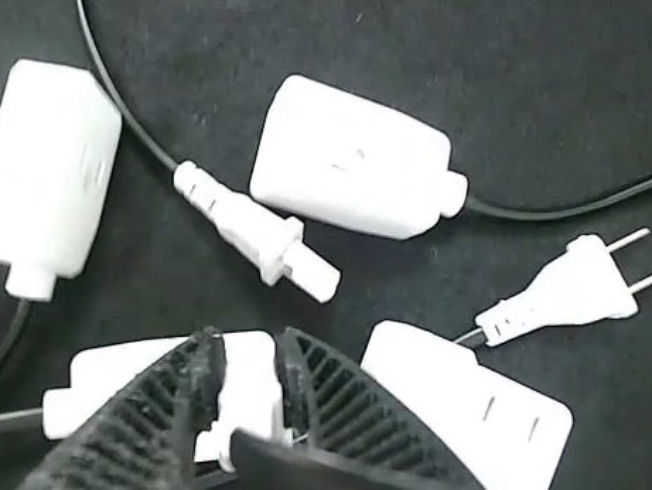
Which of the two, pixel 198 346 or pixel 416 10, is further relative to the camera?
pixel 416 10

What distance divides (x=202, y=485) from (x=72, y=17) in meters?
0.137

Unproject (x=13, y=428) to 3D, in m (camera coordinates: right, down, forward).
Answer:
(-0.079, 0.047, 0.159)

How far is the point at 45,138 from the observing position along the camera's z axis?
0.151 m

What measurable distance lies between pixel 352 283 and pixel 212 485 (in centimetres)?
6.5

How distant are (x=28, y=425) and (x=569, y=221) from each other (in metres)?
0.158

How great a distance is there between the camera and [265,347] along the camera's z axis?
12.9cm

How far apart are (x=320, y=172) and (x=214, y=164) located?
0.121 feet

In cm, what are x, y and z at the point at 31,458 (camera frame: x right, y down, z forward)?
(-7.6, 5.5, 16.2)

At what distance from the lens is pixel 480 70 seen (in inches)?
7.78

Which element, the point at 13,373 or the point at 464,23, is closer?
the point at 13,373

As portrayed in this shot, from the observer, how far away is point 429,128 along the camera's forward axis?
0.192 metres

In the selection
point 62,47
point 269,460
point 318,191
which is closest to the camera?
point 269,460

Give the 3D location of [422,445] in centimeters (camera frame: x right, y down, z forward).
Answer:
(1.4, 3.0, 9.7)

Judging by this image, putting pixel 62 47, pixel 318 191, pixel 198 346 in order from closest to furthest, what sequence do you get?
pixel 198 346 → pixel 318 191 → pixel 62 47

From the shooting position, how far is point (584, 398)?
18.1 centimetres

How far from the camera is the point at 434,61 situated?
0.197 m

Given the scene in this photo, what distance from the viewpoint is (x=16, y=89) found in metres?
0.154

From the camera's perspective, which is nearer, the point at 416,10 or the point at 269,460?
the point at 269,460

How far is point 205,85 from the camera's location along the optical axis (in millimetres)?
188

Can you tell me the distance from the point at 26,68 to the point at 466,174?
121mm

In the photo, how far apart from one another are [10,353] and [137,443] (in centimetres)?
9.0

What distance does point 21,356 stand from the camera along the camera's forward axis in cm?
16.7
